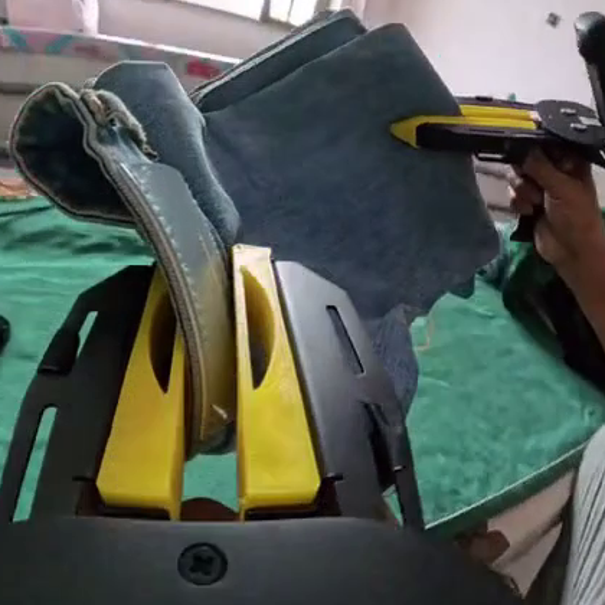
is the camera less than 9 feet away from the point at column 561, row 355 Yes.
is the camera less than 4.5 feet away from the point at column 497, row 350 Yes.
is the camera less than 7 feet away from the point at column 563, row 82 No.
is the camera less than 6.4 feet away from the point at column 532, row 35 No.
